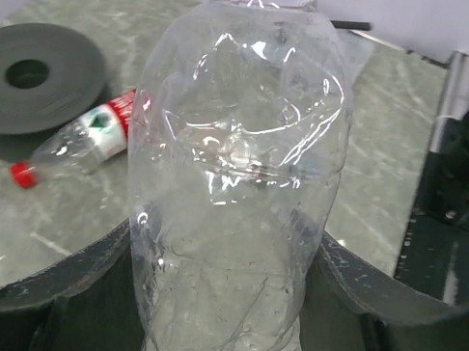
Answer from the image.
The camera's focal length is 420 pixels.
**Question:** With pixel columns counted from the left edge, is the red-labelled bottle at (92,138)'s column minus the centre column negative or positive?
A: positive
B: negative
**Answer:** B

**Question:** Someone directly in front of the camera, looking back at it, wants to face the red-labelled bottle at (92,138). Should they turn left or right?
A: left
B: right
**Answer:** B

